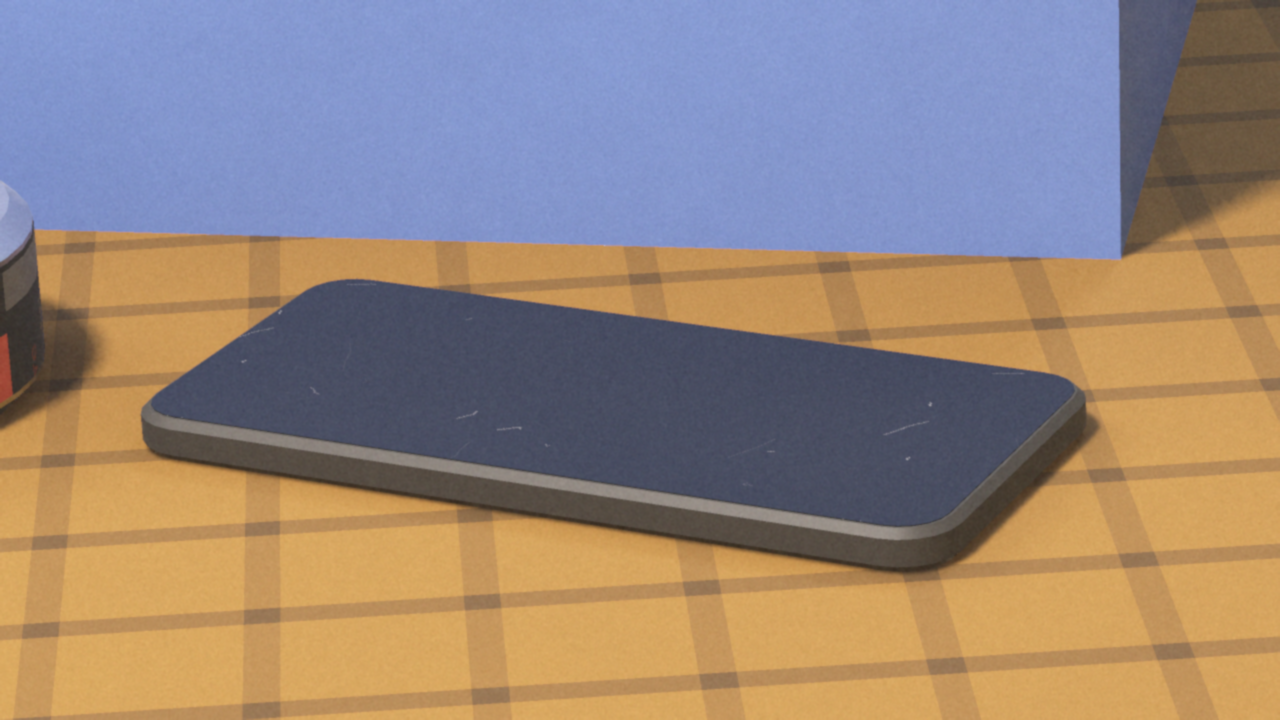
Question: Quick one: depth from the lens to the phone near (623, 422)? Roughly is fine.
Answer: 36 inches

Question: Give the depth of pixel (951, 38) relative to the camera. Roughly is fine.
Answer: 39 inches

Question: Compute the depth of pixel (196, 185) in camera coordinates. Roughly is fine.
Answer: 41 inches

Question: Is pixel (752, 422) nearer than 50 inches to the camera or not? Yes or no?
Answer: yes

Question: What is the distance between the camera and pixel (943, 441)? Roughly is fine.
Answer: 36 inches

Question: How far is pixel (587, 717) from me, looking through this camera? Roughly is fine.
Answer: 33 inches

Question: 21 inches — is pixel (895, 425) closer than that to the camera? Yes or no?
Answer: no

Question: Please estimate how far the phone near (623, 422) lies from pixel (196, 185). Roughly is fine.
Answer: 6 inches

